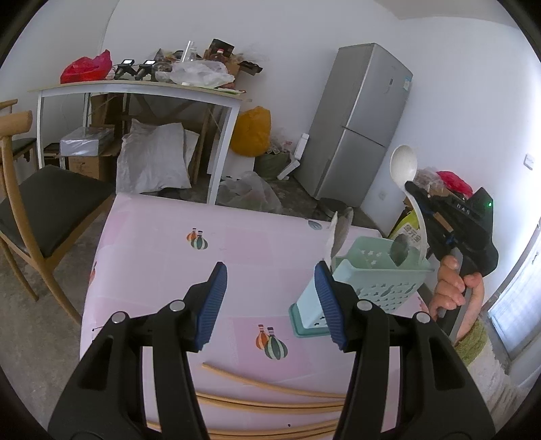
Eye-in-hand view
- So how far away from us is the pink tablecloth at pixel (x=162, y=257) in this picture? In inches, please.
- About 11.8 inches.
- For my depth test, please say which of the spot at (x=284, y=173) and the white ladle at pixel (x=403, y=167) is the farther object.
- The farther one is the spot at (x=284, y=173).
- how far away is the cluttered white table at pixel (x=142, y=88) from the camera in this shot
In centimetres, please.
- 58.9 centimetres.
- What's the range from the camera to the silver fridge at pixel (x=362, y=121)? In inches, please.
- About 62.9 inches.
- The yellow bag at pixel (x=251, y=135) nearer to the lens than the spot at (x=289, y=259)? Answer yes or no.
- No
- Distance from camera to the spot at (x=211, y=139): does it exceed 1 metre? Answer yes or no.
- Yes
